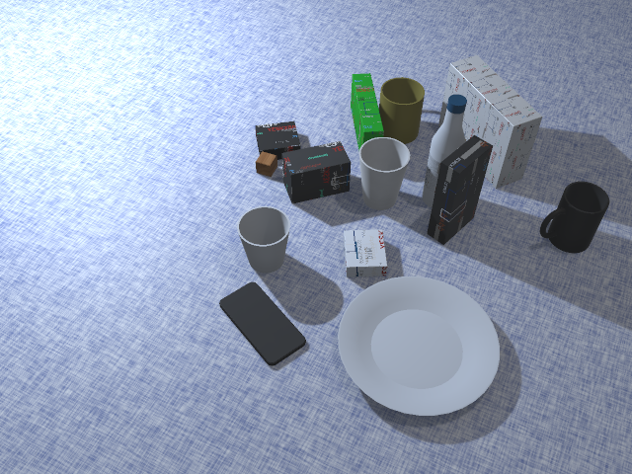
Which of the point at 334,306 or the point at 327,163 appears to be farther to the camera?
the point at 327,163

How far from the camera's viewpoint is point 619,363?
1.073 m

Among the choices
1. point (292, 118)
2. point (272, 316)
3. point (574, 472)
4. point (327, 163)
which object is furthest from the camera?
point (292, 118)

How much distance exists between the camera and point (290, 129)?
1376 mm

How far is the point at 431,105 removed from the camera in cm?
147.6

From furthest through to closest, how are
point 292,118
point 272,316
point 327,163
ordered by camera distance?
point 292,118, point 327,163, point 272,316

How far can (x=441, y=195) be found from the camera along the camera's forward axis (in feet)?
3.773

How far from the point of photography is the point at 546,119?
1446 mm

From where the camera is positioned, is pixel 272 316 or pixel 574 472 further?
pixel 272 316

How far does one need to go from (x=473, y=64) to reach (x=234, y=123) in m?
0.493

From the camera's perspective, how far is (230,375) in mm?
1057

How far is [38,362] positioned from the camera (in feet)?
3.510

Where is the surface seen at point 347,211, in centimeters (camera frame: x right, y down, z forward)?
(5.8, -4.7, 127.6)

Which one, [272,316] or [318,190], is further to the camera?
[318,190]

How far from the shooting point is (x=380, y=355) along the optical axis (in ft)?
3.530

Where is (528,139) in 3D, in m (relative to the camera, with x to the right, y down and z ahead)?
(0.384, -0.176, 1.247)

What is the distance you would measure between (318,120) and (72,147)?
1.643 feet

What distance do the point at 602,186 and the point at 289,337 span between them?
0.684 meters

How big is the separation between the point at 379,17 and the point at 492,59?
30.2 centimetres

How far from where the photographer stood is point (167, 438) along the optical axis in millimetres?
991

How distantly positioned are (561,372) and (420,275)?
27.4cm

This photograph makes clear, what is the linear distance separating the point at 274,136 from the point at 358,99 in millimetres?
182

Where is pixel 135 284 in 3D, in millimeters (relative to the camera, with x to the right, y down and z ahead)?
(-305, 81, 1167)
